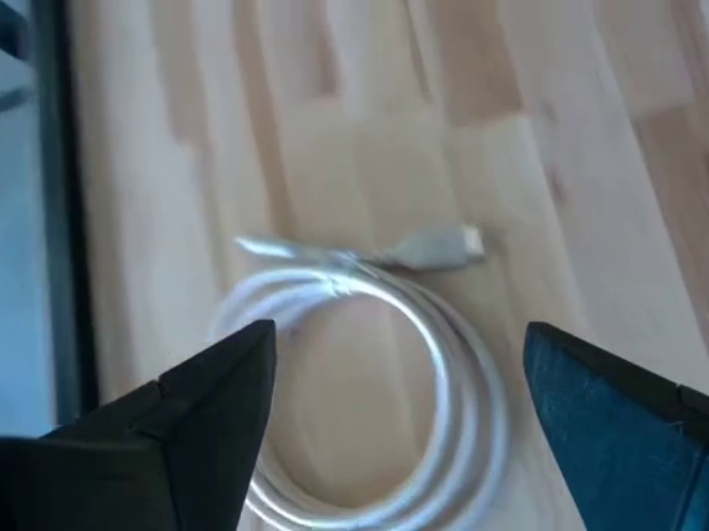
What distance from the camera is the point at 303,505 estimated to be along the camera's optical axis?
23.0cm

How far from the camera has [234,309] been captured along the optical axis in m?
0.259

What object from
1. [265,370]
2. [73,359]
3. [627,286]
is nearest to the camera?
[265,370]

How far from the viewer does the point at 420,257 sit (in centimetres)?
23.9

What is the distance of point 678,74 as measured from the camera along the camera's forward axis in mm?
224

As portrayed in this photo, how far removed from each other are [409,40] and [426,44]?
0.033 ft

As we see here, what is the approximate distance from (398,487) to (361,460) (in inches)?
0.86

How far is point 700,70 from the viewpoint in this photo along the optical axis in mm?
221

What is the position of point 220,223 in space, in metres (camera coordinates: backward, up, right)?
(-0.286, 0.025, -0.080)

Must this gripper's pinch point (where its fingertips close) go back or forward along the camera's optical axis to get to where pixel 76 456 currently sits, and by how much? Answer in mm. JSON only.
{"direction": "back", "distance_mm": 66}

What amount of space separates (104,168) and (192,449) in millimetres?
306

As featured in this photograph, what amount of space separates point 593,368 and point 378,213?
0.186 meters

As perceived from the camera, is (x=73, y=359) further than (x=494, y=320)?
Yes

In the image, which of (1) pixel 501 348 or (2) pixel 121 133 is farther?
(2) pixel 121 133

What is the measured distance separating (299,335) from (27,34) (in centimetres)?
30.4

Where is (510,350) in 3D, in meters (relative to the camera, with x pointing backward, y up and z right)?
(-0.227, -0.041, 0.075)

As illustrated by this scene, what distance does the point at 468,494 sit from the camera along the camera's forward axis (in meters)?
0.219

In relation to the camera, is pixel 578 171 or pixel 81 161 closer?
pixel 578 171

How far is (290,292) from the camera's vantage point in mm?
247

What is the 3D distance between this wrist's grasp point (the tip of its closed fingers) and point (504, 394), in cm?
13.4

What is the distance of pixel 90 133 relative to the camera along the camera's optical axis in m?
0.328

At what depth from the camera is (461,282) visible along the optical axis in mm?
239

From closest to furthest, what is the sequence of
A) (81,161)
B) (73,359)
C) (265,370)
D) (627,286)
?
1. (265,370)
2. (627,286)
3. (73,359)
4. (81,161)

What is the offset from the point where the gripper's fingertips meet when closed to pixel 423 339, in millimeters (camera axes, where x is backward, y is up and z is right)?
(-131, -17, 23)

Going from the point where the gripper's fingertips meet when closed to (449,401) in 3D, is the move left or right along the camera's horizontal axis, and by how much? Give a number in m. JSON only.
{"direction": "right", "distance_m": 0.031}

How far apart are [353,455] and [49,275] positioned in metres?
0.222

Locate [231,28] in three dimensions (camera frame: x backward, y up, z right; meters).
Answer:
(-0.307, 0.152, -0.079)
